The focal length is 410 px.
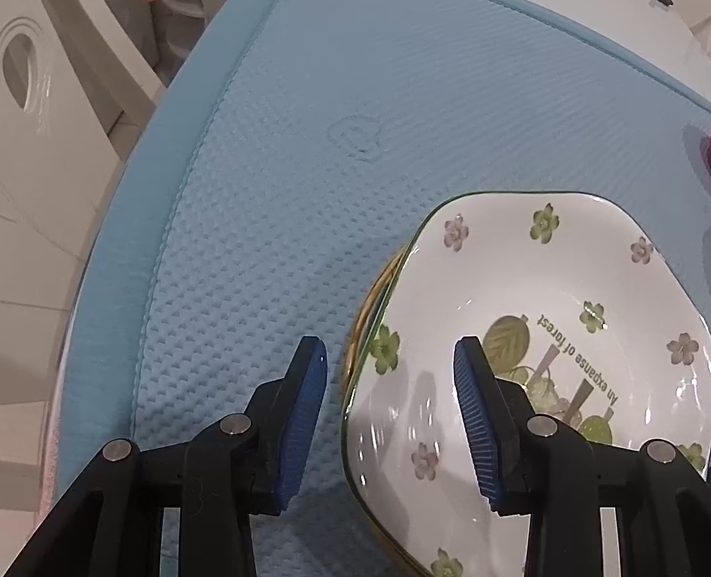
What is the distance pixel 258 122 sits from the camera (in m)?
0.203

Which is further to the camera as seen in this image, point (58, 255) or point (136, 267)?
point (58, 255)

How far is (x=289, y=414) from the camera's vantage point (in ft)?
0.286

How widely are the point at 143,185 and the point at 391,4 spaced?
0.761 feet

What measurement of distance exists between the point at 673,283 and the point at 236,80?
0.265m

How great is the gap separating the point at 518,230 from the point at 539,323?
4.3cm

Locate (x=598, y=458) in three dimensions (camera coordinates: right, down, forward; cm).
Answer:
(4.9, 3.7, 6.9)

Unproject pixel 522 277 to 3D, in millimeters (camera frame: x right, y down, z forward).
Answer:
(72, -4, 168)

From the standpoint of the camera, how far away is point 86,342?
0.492ft

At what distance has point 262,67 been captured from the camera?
21.6cm

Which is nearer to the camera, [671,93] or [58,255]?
[58,255]

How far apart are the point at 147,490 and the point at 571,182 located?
268 mm

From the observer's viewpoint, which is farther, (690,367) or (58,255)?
(58,255)

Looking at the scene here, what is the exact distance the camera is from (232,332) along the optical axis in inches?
6.52

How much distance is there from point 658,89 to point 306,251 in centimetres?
42.4

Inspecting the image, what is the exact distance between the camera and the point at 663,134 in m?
0.286

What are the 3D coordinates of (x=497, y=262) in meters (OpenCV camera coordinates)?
(0.059, -0.010, 0.163)

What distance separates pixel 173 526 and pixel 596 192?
0.300 metres

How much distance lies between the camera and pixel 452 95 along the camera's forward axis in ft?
0.779

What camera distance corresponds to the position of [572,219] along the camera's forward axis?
0.544 feet

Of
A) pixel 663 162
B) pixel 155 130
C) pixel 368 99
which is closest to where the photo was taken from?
pixel 155 130

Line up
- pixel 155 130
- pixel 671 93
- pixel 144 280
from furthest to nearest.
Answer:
1. pixel 671 93
2. pixel 155 130
3. pixel 144 280

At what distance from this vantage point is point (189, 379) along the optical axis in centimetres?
15.6
